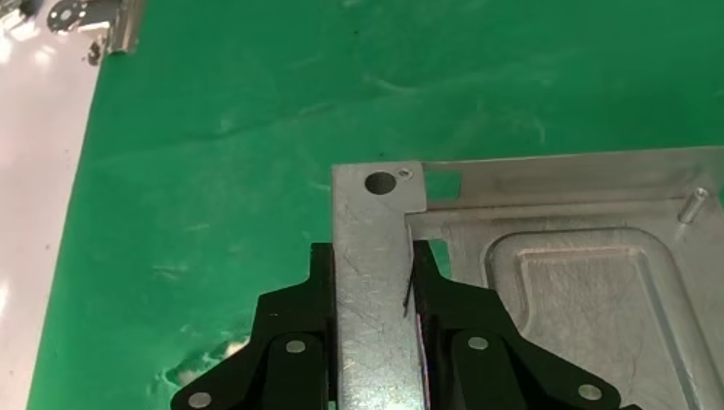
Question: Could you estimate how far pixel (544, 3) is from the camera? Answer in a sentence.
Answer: The distance from the camera to pixel (544, 3) is 26.1 cm.

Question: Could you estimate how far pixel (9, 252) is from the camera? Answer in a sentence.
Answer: The distance from the camera to pixel (9, 252) is 47.8 cm.

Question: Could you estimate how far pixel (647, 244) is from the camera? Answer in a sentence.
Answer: The distance from the camera to pixel (647, 244) is 19.8 cm.

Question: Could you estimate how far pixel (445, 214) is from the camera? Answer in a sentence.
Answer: The distance from the camera to pixel (445, 214) is 20.7 cm.

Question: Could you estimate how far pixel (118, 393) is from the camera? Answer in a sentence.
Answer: The distance from the camera to pixel (118, 393) is 25.1 cm.

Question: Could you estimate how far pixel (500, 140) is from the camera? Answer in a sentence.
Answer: The distance from the camera to pixel (500, 140) is 24.1 cm.

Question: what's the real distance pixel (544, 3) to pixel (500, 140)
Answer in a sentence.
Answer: Measured in 3D, the distance from pixel (544, 3) to pixel (500, 140) is 6.3 cm.

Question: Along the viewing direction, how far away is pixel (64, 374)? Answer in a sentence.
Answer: In this image, the depth of pixel (64, 374) is roughly 26.5 cm.

